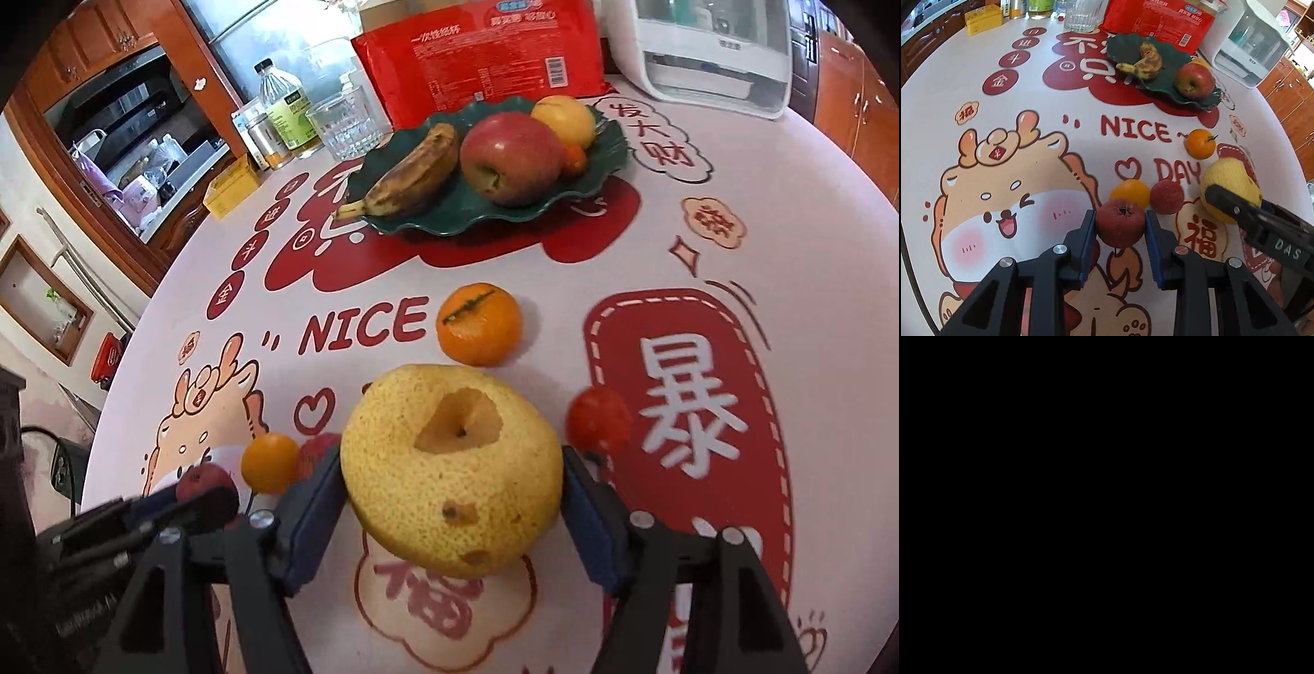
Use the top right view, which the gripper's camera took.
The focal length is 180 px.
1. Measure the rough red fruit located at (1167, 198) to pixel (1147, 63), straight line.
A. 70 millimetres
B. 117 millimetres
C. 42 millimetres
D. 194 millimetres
D
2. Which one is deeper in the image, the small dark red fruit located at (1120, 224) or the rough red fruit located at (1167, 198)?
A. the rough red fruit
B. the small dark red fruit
A
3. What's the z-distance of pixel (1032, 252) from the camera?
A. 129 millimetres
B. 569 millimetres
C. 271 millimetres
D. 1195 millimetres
A
